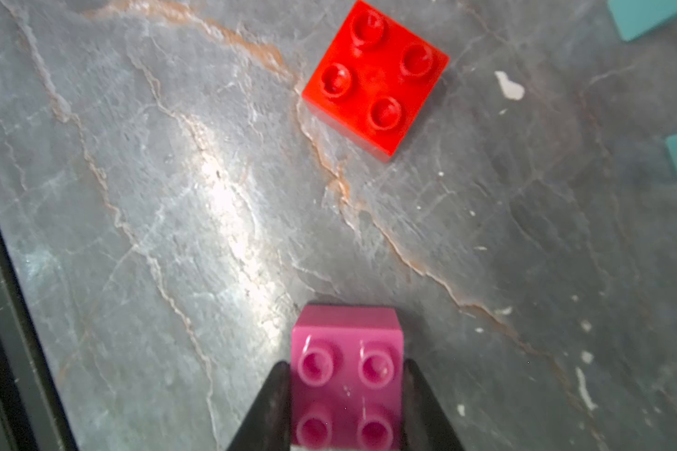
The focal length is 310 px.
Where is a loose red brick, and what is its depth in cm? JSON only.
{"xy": [375, 78], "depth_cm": 8.9}
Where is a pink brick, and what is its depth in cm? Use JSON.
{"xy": [347, 339], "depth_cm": 8.7}
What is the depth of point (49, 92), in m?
0.11
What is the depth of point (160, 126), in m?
0.11
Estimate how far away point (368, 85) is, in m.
0.09
